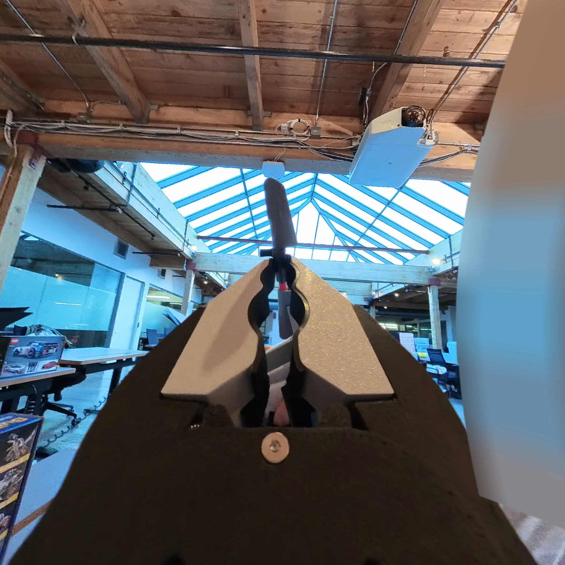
Depth to the projector at (391, 149), please. (in meters) 1.93 m.
the small toy-brick assembly at (279, 214) further than 0.29 m from cam Nope.
Where along the depth axis is the point at (434, 48), counting from the camera, in meters? 1.97 m.
does the camera sit more than 0.96 m from the point at (30, 16) Yep.
The point at (451, 119) and the point at (109, 30): which of them is farther from the lens? The point at (451, 119).
The point at (56, 382) and the point at (323, 107): which of them is farther from the lens? The point at (323, 107).
What's the camera's distance to the point at (271, 478), in meters? 0.05 m.
